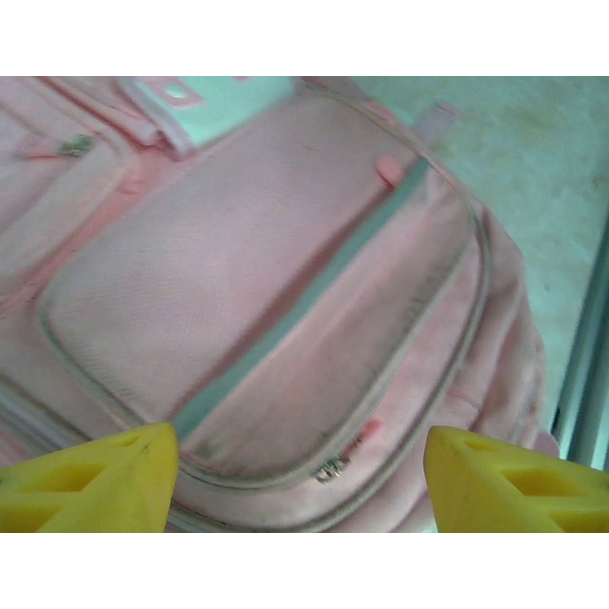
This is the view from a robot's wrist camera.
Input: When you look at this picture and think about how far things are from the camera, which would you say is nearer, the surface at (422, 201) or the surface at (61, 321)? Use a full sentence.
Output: Between the surface at (422, 201) and the surface at (61, 321), the lens is nearest to the surface at (61, 321).
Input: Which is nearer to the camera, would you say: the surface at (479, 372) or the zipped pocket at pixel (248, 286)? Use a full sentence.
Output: For the surface at (479, 372) versus the zipped pocket at pixel (248, 286), closer to the camera is the zipped pocket at pixel (248, 286).
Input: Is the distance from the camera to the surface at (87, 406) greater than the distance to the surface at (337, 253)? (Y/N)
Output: N.
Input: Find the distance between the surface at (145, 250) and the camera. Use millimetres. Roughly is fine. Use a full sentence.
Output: From where the picture was taken, the surface at (145, 250) is about 167 millimetres away.
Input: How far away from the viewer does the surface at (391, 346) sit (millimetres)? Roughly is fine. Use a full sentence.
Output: The camera is separated from the surface at (391, 346) by 171 millimetres.
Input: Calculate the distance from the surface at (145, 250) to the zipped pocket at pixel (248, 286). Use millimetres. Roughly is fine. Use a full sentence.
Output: The 3D distance between the surface at (145, 250) and the zipped pocket at pixel (248, 286) comes to 49 millimetres.
